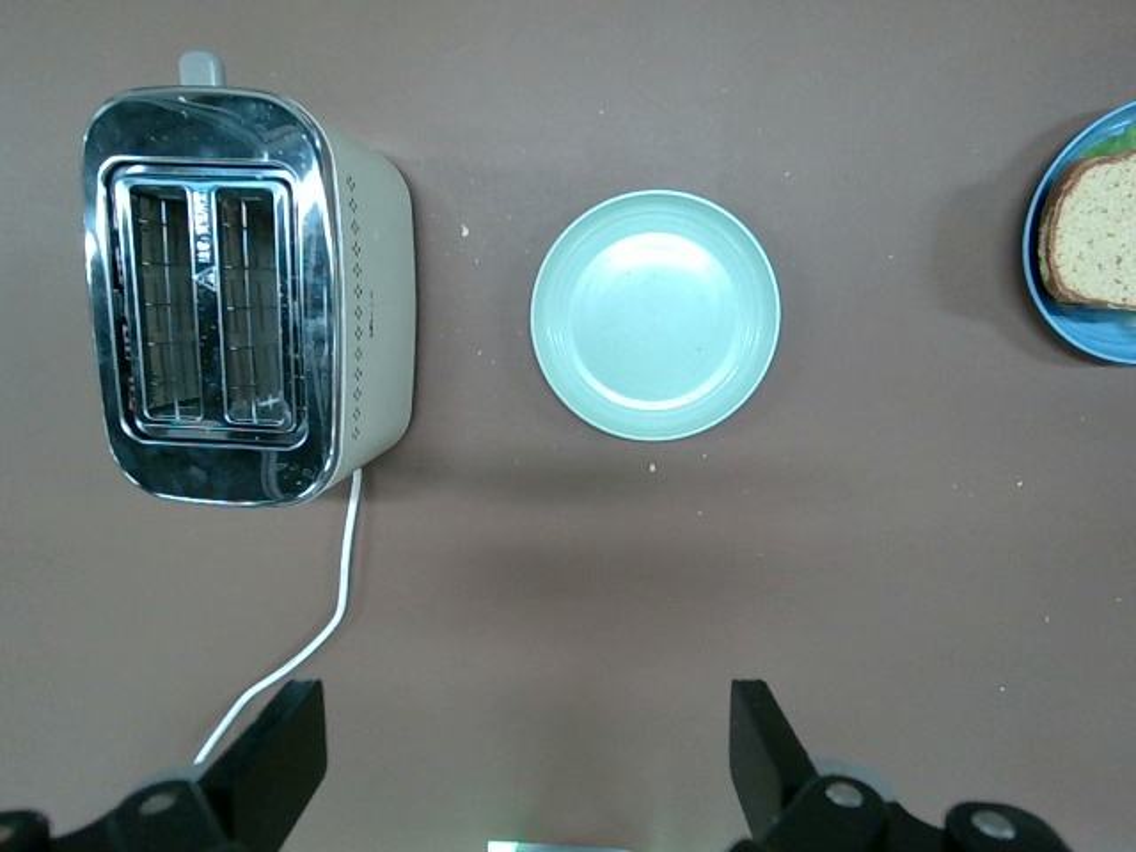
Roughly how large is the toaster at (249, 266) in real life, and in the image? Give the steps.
Actual span: about 24.3 cm
Edges: (243, 89), (259, 504)
Span in pixels = sqrt((259 - 243)^2 + (504 - 89)^2) = 415 px
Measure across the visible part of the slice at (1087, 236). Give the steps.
Actual span: about 10.3 cm
Edges: (1087, 160), (1087, 304)
Span in pixels = 304 - 160 = 144 px
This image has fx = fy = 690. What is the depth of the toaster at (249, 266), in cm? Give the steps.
Depth = focal length * actual span / span in pixels = 690 * 24.3 / 415 = 40.4 cm
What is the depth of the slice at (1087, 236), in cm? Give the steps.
Depth = focal length * actual span / span in pixels = 690 * 10.3 / 144 = 49.4 cm
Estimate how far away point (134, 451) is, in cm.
42.4
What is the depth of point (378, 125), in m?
0.556
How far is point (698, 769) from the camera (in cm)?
65.1
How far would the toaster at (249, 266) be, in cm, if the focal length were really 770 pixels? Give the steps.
Depth = focal length * actual span / span in pixels = 770 * 24.3 / 415 = 45.1 cm
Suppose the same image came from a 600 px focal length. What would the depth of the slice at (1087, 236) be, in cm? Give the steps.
Depth = focal length * actual span / span in pixels = 600 * 10.3 / 144 = 42.9 cm
